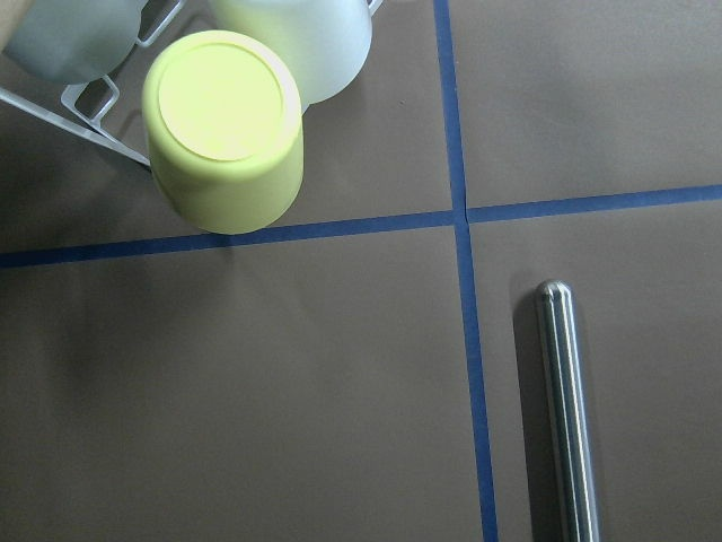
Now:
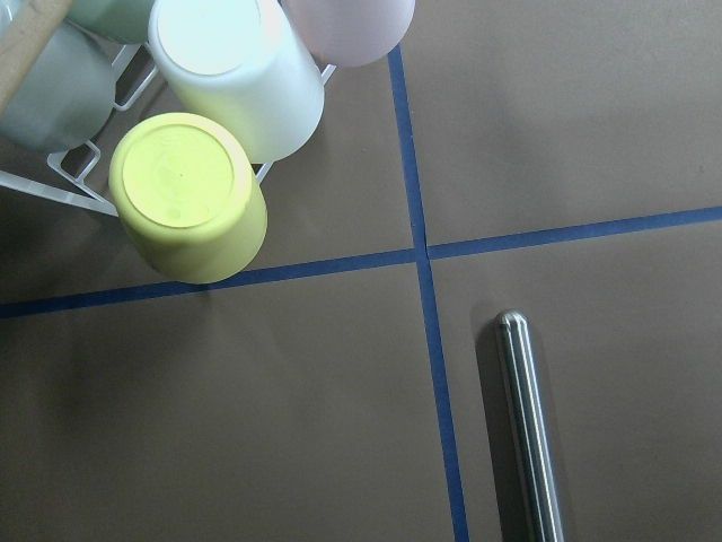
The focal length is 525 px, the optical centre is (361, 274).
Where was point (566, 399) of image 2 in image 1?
[606, 376]
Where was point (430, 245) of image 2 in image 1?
[469, 207]
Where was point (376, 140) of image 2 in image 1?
[416, 91]
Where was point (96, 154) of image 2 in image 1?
[114, 93]
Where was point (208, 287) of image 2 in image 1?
[231, 242]
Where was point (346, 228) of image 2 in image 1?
[381, 186]
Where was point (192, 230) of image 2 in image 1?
[232, 165]
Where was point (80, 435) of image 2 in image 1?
[89, 395]
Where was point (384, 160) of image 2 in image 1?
[424, 114]
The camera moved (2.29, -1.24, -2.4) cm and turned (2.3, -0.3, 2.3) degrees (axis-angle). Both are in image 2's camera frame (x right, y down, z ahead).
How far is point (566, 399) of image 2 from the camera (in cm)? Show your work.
In image 1: (606, 376)
Lens distortion: small
With the camera's turn undone = (606, 376) rotated by (-2.3, 0.3, -2.3) degrees = (616, 388)
Disparity in x = 616 - 566 = 50 px
Pixels from centre = 616 - 361 = 255 px
Depth = (focal length * move right - pixels from centre * move ahead) / disparity = (525 * 2.29 - 255 * (-2.4)) / 50 = (1202.25 - (-612)) / 50 = 1814.25 / 50 = 36.3 cm
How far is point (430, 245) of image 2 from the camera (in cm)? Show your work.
In image 1: (469, 207)
Lens distortion: small
With the camera's turn undone = (469, 207) rotated by (-2.3, 0.3, -2.3) degrees = (469, 224)
Disparity in x = 469 - 430 = 39 px
Pixels from centre = 469 - 361 = 108 px
Depth = (focal length * move right - pixels from centre * move ahead) / disparity = (525 * 2.29 - 108 * (-2.4)) / 39 = (1202.25 - (-259.2)) / 39 = 1461.45 / 39 = 37.5 cm
